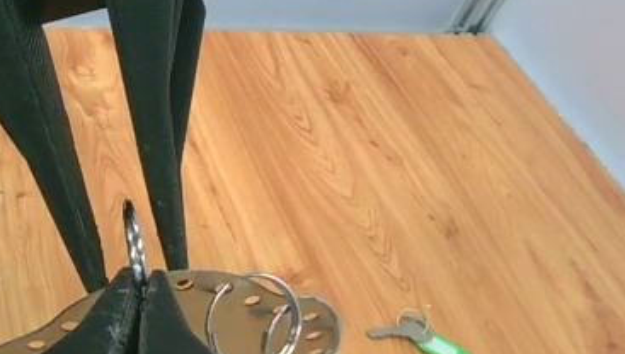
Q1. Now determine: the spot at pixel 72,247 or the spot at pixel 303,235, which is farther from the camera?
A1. The spot at pixel 303,235.

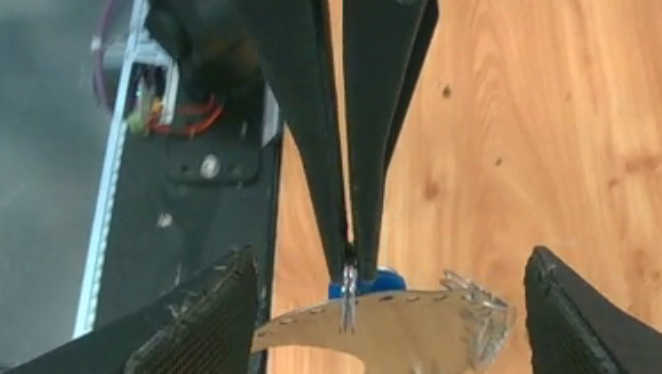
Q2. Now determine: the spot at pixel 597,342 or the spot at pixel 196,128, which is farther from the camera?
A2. The spot at pixel 196,128.

